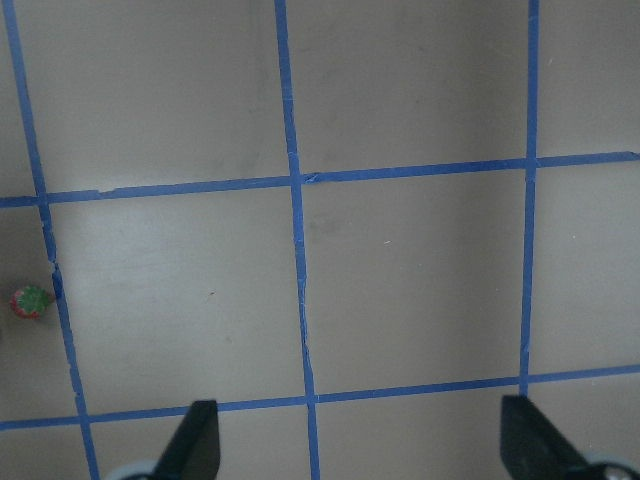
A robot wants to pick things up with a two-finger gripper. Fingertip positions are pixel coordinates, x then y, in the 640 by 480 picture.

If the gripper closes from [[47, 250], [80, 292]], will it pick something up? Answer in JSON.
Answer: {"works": false, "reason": "misses"}

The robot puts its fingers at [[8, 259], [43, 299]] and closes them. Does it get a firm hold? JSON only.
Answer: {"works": false, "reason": "finger_hits_object"}

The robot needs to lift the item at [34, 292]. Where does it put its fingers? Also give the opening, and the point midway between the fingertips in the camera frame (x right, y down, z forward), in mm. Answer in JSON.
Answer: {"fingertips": [[19, 276], [52, 317]], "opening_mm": 51, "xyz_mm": [-281, 55, 457]}

